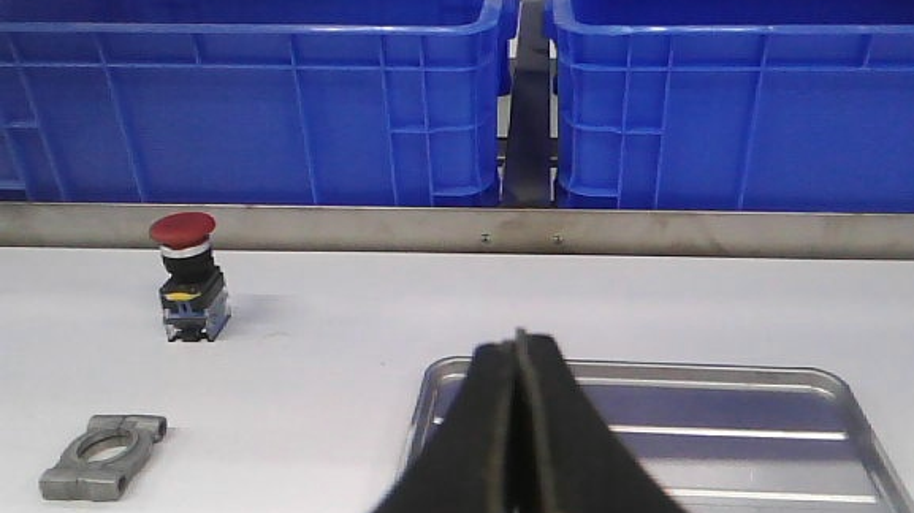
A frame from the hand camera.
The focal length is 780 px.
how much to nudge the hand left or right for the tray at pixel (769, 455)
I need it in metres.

Right by 0.129m

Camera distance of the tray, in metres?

0.393m

